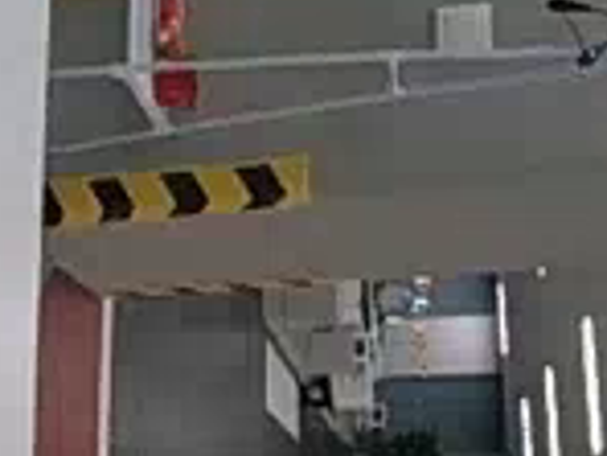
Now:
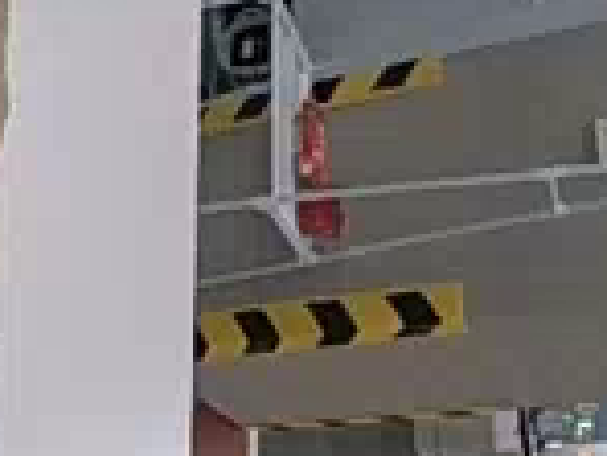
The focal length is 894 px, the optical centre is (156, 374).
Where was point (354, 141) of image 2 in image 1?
[212, 12]
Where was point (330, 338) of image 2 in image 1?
[182, 208]
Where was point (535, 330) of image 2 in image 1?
[370, 208]
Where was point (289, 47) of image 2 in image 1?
out of view
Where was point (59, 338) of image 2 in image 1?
out of view
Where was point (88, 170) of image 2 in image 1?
out of view
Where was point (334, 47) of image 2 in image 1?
out of view
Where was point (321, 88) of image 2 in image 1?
out of view
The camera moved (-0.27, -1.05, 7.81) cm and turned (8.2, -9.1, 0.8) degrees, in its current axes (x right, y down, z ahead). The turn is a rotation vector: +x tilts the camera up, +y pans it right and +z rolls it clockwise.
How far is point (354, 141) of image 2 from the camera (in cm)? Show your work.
Same point in image 1: (212, 12)
Lens distortion: small
Corrected for the turn = (212, 12) rotated by (-8.2, 9.1, -0.8) degrees = (347, 146)
Shift in x = 347 - 354 = -7 px, too small to triangulate
Estimated depth: about 228.1 cm
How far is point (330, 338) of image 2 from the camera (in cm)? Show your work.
Same point in image 1: (182, 208)
Lens distortion: small
Corrected for the turn = (182, 208) rotated by (-8.2, 9.1, -0.8) degrees = (323, 335)
Shift in x = 323 - 330 = -7 px, too small to triangulate
Estimated depth: about 216.9 cm
